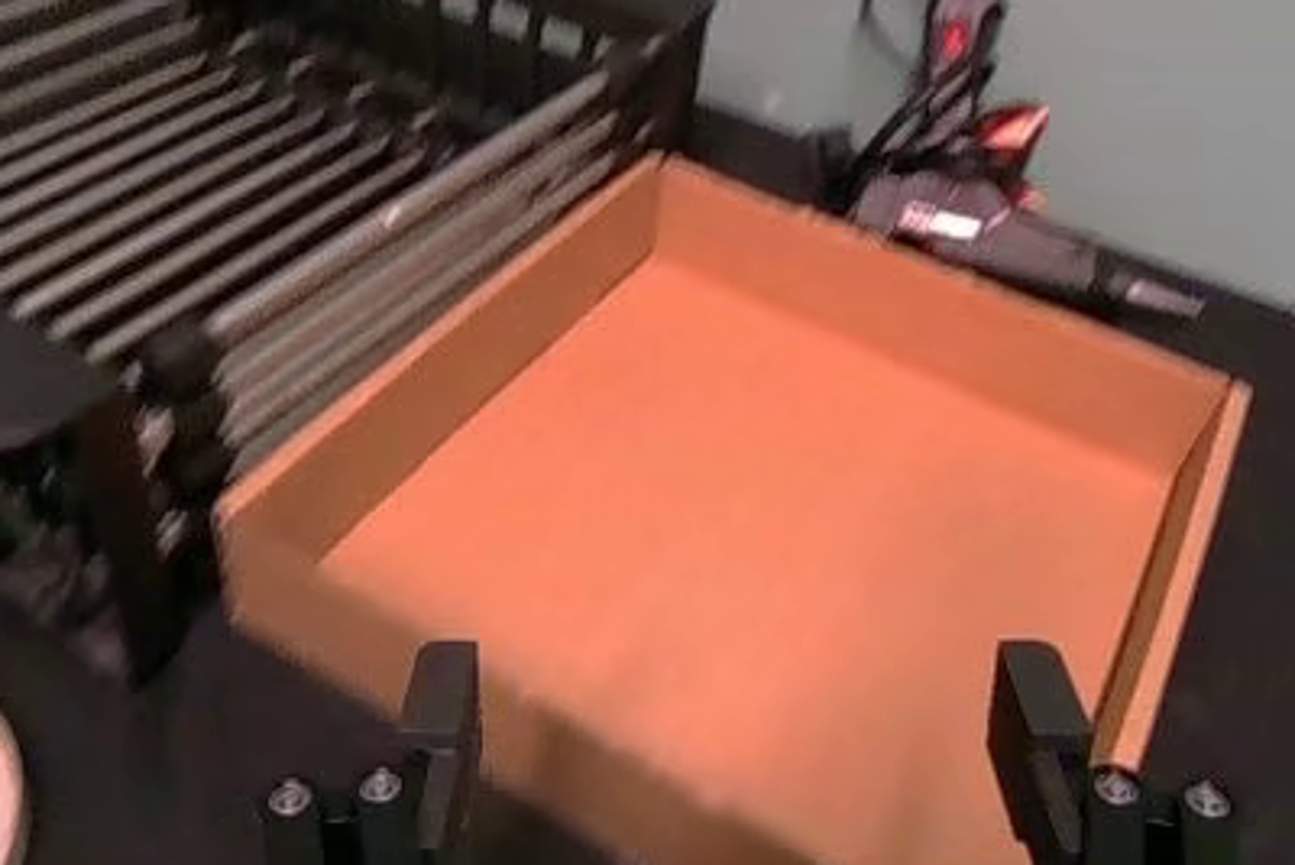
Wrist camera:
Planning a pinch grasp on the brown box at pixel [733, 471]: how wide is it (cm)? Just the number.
20.2
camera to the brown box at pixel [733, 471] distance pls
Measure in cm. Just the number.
37.2
